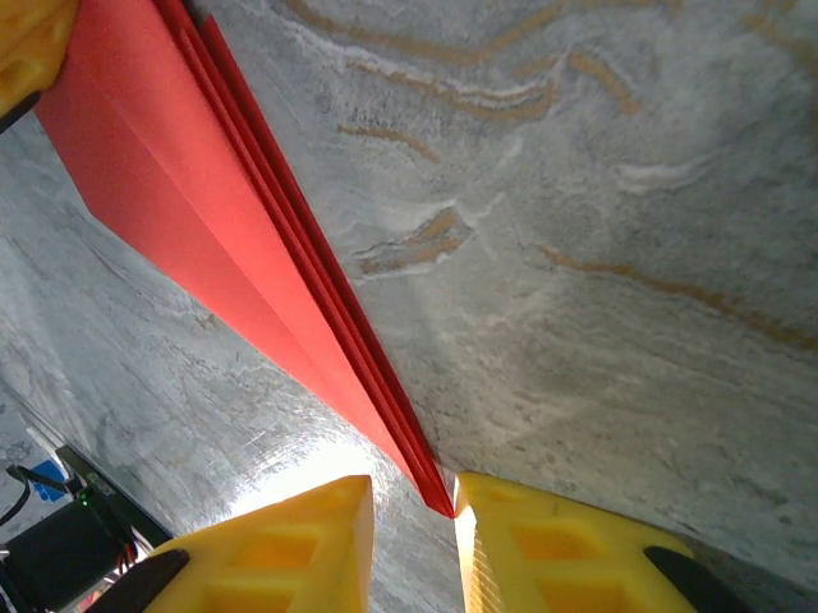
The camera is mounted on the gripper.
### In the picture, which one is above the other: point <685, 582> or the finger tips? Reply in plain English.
The finger tips appear above point <685, 582> in the picture.

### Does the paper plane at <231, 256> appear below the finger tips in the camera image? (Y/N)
N.

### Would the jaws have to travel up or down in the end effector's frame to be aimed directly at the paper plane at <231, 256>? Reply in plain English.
To aim directly at the paper plane at <231, 256>, the end effector must shift, in its own frame, up.

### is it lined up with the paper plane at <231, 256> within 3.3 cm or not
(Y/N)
N

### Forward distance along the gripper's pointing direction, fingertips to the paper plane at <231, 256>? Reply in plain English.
The gripper's remaining advance to be level with the paper plane at <231, 256> is 3 cm.

